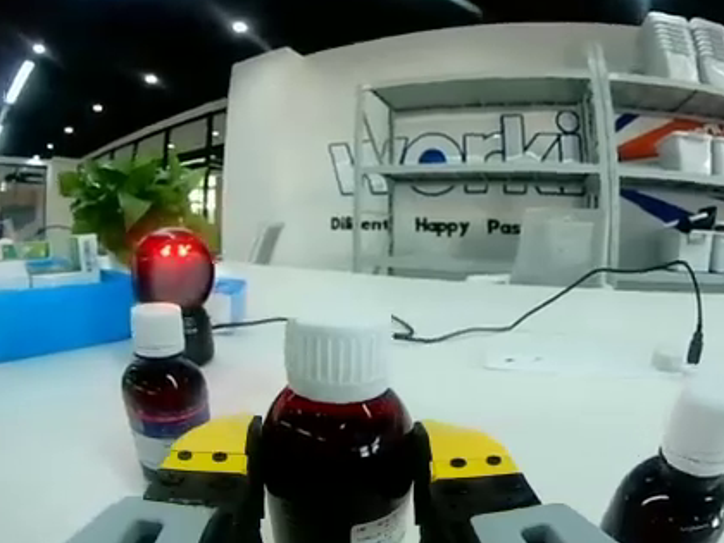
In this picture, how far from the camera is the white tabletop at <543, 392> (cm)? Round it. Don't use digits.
twenty-eight centimetres
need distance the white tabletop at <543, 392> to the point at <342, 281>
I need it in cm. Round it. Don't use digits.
sixty-eight centimetres
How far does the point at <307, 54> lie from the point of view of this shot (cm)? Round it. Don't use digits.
two hundred eighty-five centimetres
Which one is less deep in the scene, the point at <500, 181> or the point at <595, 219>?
the point at <595, 219>
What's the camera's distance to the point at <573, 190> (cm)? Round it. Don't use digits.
two hundred twelve centimetres
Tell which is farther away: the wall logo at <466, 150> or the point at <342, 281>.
the wall logo at <466, 150>
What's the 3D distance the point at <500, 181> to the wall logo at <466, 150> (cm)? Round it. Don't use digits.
thirty-three centimetres
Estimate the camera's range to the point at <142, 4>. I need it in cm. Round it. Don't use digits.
two hundred eleven centimetres
